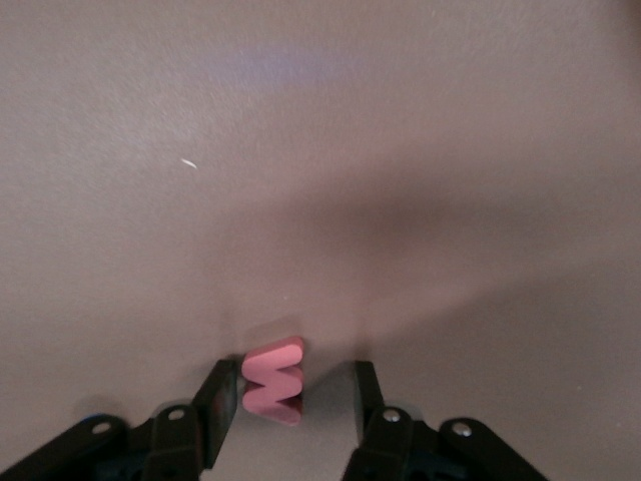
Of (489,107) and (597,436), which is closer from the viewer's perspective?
(489,107)

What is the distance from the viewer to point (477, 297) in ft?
0.504

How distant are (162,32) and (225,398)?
0.135 metres

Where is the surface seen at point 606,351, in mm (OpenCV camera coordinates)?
(117, 45, 158)

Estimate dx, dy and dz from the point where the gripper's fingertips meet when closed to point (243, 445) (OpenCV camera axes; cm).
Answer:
(-2.3, 2.8, 0.2)

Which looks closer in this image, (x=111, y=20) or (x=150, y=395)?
(x=111, y=20)

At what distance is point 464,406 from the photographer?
16.2cm

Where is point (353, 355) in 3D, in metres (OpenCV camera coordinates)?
(0.012, 0.046, 0.158)

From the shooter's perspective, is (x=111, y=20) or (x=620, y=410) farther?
(x=620, y=410)

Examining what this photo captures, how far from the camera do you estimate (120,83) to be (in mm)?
139

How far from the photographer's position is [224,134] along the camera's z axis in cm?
14.2

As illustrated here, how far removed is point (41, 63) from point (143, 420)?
0.144 m

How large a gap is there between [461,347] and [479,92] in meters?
0.099

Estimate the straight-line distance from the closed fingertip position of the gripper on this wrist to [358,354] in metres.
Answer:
0.029

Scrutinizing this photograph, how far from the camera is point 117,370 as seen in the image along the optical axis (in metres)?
0.159

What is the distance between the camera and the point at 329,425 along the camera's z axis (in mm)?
164

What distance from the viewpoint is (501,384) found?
0.526ft

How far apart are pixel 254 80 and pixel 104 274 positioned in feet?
0.310

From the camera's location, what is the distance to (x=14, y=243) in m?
0.149

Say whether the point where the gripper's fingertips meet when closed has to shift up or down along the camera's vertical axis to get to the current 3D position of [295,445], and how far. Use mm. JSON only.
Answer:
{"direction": "down", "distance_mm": 28}

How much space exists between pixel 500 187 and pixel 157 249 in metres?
0.133

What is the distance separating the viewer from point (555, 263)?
0.151 metres

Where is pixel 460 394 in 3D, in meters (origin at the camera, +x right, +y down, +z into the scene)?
(0.057, 0.064, 0.161)

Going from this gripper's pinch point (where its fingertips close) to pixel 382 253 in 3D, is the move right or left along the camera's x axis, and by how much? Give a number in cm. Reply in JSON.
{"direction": "right", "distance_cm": 3.4}
